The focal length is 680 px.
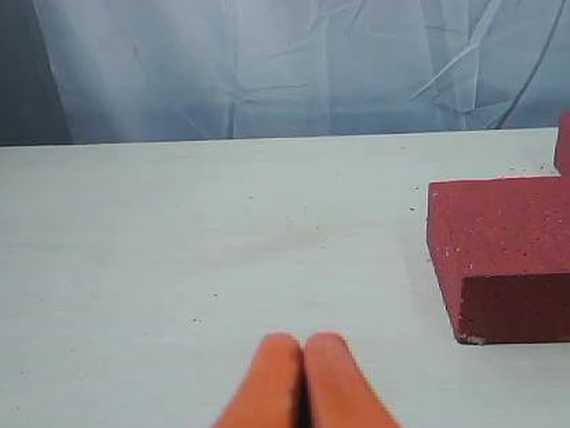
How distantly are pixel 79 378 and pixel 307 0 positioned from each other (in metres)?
0.43

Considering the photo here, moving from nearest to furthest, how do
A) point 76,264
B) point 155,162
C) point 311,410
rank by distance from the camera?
point 311,410
point 76,264
point 155,162

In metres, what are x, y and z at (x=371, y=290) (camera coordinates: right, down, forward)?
(0.060, 0.052, 0.465)

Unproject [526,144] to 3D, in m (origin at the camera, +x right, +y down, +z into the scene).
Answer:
(0.235, -0.068, 0.659)

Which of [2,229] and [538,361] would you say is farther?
[2,229]

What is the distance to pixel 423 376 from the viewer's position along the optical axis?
1.283 feet

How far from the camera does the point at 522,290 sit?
1.285ft

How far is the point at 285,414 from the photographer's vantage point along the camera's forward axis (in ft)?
0.29

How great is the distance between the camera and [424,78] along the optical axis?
710mm

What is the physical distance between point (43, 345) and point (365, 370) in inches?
7.94

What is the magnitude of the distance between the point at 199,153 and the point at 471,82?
0.29m

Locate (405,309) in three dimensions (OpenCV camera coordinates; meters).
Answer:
(0.079, 0.063, 0.445)

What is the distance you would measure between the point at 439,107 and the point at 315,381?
26.04 inches

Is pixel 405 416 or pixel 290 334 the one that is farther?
pixel 290 334

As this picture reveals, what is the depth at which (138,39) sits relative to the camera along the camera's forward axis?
2.290ft

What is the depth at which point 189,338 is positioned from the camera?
1.412 ft

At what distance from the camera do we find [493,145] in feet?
2.16

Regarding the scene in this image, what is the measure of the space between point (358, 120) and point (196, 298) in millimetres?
340

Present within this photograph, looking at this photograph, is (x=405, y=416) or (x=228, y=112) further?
(x=228, y=112)

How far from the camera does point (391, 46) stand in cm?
69.4

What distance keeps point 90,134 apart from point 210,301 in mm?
363

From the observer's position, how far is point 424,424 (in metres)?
0.36

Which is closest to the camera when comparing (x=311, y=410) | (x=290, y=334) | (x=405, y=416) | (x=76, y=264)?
(x=311, y=410)
